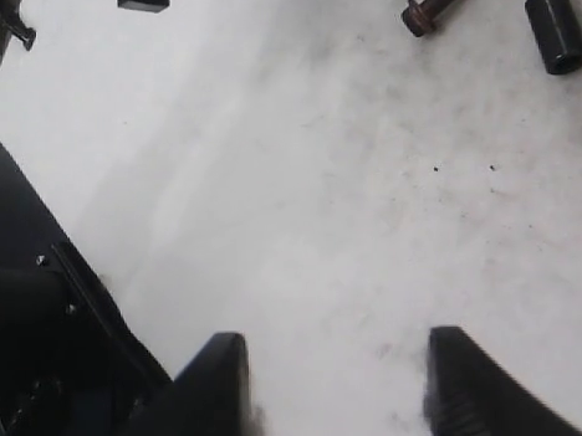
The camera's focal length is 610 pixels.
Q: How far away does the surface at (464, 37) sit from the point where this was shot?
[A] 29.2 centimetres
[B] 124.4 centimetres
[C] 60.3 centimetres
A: A
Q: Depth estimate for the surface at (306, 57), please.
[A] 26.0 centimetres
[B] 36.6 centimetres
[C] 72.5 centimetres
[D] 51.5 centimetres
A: B
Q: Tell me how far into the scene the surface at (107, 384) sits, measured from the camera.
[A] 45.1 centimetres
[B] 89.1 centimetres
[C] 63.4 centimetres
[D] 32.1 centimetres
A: A
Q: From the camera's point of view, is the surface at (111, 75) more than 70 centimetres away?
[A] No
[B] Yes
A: A
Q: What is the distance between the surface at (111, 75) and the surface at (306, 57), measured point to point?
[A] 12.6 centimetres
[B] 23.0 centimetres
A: B
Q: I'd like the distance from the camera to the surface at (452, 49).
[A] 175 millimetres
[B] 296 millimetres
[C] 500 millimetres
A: B
